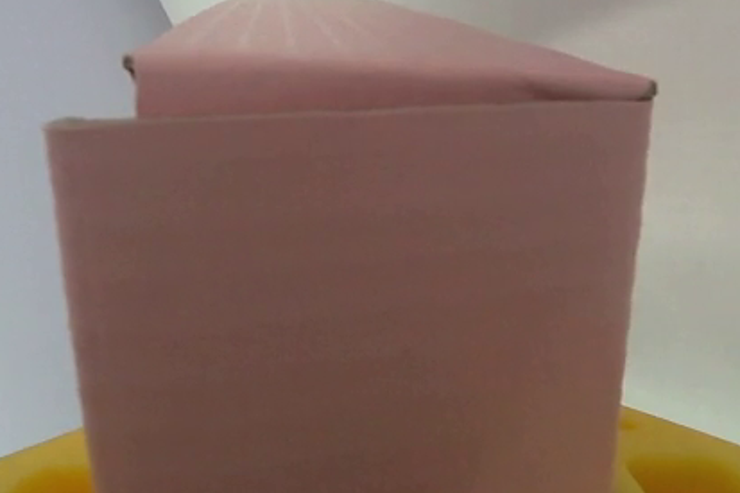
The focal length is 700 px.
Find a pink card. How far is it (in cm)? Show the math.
Pixel: (350, 248)
Edges: (68, 294), (629, 294)
Apparent size = 629 − 68 = 561 px
Real size ≈ 4.5 cm
Depth = focal length × real size / apparent size = 700 × 4.5 / 561 = 5.6 cm
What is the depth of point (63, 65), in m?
0.75
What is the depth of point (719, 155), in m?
0.17
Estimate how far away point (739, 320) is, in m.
0.20
